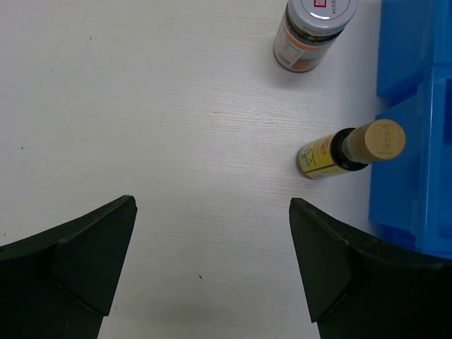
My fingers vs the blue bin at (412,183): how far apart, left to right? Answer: 0.175 m to the right or so.
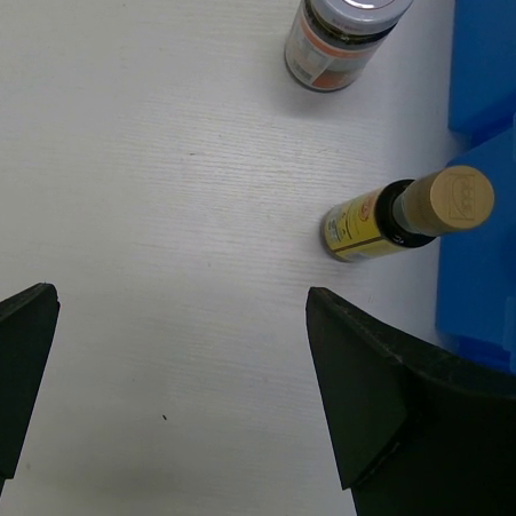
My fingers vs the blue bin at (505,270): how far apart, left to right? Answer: 0.177 m to the right or so.
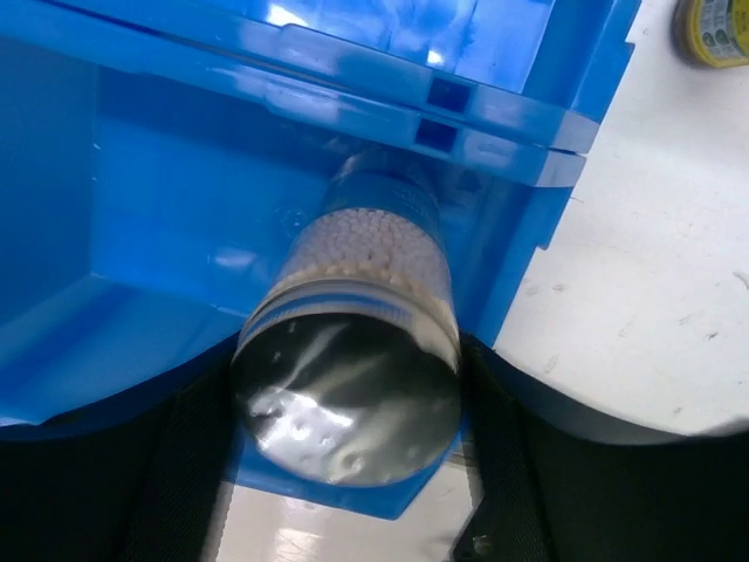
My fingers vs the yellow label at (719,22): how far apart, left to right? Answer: 0.142 m to the right or so.
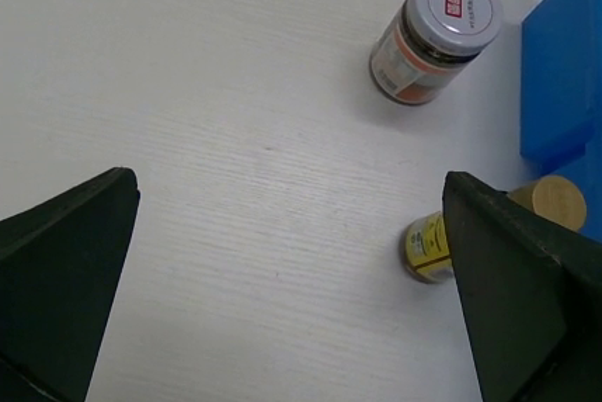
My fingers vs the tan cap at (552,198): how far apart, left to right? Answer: 0.116 m to the right or so.
